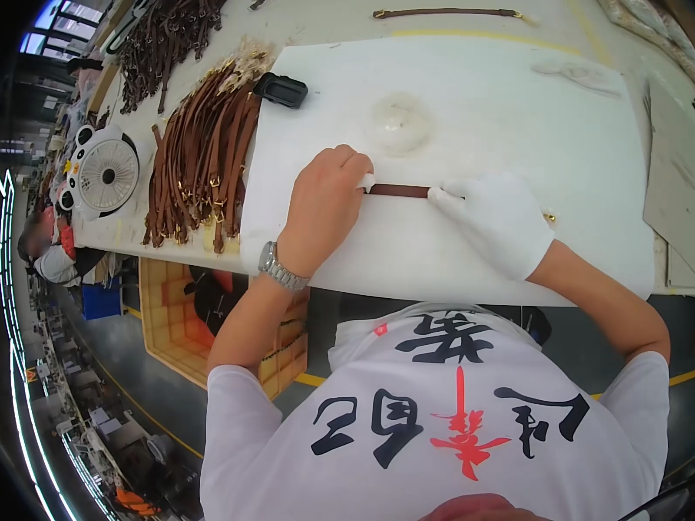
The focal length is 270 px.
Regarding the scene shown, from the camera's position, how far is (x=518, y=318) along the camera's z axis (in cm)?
36.7

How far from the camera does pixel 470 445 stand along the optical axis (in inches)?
6.27

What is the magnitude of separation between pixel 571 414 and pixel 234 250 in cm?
52.5

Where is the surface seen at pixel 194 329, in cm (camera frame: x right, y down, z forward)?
(-96.5, 42.4, 143.4)

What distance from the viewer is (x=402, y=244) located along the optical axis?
0.358 metres

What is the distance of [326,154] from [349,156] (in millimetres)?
30

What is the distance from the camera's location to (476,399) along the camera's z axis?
19.7cm

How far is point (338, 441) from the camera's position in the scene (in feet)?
0.625

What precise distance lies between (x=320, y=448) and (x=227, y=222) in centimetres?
39.3

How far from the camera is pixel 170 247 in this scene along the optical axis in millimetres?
523

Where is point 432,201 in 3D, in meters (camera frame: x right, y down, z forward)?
(0.110, -0.077, 0.330)

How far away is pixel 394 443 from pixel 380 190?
30.0cm

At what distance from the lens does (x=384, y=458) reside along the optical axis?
163 mm

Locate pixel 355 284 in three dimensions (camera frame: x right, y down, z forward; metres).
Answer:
(0.011, 0.035, 0.396)

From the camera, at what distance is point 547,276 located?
0.243 metres

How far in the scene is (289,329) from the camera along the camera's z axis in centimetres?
106.8

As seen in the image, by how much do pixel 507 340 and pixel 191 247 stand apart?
58.5 cm
